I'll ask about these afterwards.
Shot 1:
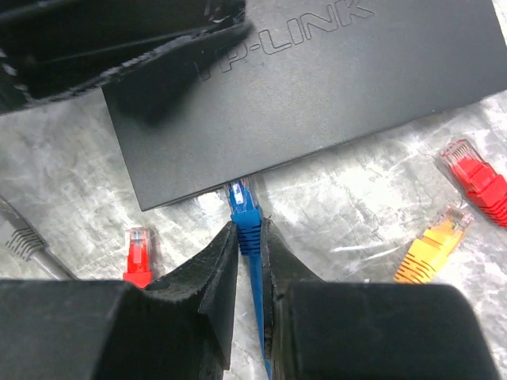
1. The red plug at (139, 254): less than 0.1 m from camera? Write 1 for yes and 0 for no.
0
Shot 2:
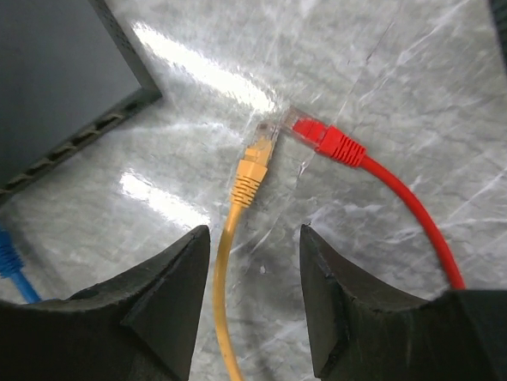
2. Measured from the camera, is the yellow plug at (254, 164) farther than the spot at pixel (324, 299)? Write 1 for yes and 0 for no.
1
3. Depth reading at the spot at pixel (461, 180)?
0.165 m
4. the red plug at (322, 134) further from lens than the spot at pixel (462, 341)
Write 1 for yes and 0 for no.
1
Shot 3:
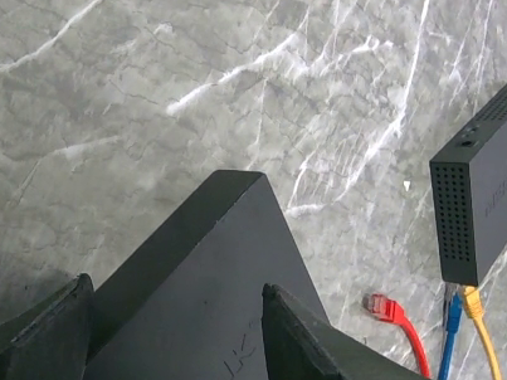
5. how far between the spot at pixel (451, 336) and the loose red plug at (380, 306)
0.143 m
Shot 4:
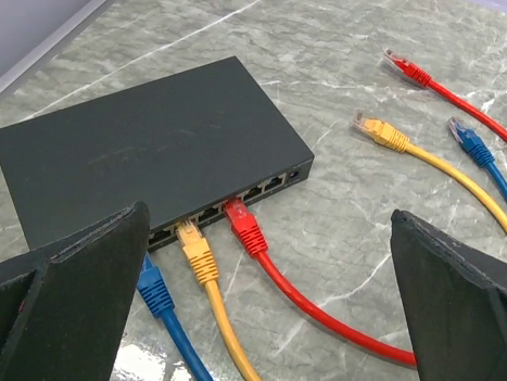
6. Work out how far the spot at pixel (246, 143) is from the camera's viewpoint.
0.258 m
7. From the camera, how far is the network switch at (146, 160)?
0.246 m
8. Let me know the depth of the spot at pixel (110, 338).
0.125 m
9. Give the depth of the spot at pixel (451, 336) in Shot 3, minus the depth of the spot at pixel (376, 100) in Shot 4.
0.077 m
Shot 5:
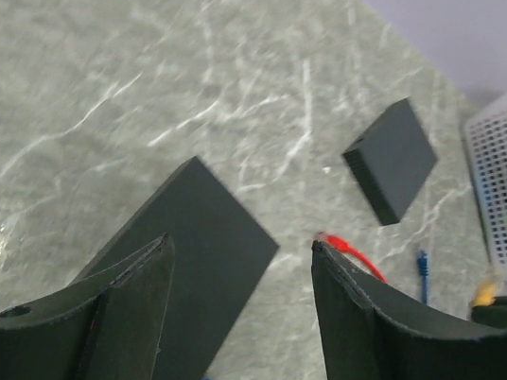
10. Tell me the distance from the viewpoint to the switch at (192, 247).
0.248 m
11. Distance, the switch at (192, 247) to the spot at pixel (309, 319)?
0.147 m
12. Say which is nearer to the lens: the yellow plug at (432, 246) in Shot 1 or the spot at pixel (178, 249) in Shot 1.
the yellow plug at (432, 246) in Shot 1
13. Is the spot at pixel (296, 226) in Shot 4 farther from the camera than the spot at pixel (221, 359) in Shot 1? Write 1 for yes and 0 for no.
1
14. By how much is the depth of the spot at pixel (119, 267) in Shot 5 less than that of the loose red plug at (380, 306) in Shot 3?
0.184 m
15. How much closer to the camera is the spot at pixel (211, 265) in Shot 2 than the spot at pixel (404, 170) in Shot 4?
0.105 m
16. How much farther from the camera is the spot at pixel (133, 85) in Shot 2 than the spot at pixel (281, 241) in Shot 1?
0.039 m
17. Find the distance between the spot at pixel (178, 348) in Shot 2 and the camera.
0.099 m
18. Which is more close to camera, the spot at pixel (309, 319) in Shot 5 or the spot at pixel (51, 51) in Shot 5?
the spot at pixel (51, 51) in Shot 5
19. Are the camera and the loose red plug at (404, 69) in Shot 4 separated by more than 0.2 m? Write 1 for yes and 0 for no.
1
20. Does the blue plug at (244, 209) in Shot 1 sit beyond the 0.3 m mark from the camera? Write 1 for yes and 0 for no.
0
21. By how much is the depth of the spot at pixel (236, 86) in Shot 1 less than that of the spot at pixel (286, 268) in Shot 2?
0.051 m
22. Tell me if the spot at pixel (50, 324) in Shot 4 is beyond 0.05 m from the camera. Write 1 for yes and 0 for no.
1
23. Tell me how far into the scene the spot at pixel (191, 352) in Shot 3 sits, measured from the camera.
0.163 m
